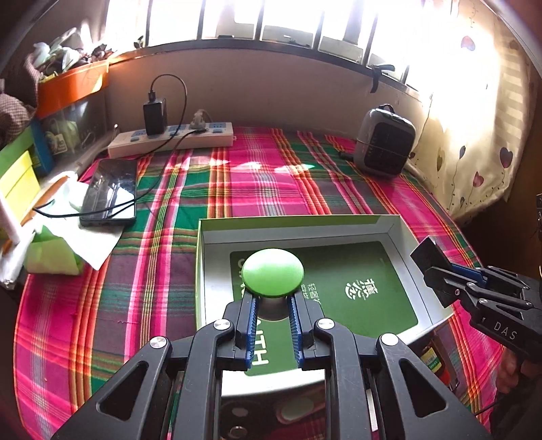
Looking through the camera, which side of the green printed card at pixel 354,281 does the phone sit on, right or left? Answer: Left
If the green printed card at pixel 354,281 gets picked up only if it is not farther from the camera than the green disc, does the green printed card at pixel 354,281 get picked up? Answer: No
Would it be a mistake to describe the green printed card at pixel 354,281 as being to the left of the phone in this photo? Answer: Yes
